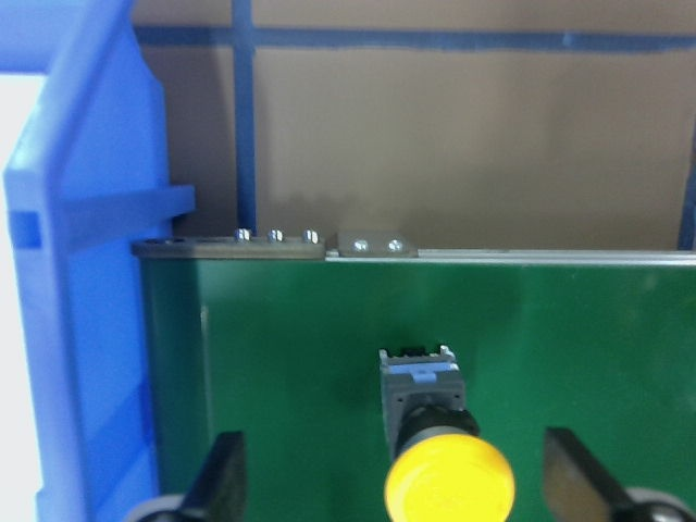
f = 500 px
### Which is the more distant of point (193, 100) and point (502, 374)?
Point (193, 100).

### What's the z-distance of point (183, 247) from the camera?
20.7 centimeters.

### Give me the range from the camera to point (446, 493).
14.9 centimeters.

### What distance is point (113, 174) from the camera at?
18.7 centimeters.

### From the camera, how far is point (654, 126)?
26.9 centimeters.

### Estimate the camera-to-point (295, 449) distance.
22.4 centimeters.

